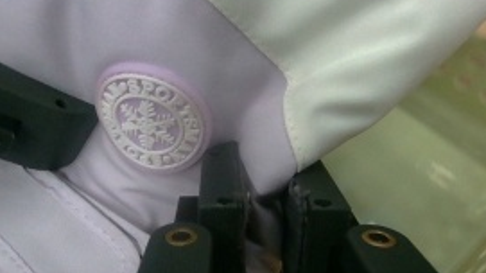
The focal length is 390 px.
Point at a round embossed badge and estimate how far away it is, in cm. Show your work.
Pixel: (151, 110)
Edge pixels: (107, 72), (194, 159)
Span in the image = √((194 − 107)² + (159 − 72)²) = 123 px
Physical span ≈ 2.6 cm
Depth = focal length × physical span ÷ span in the image = 390 × 2.6 ÷ 123 = 8.2 cm
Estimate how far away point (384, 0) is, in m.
0.069
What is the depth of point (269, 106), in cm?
8.4
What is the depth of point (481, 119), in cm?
21.4
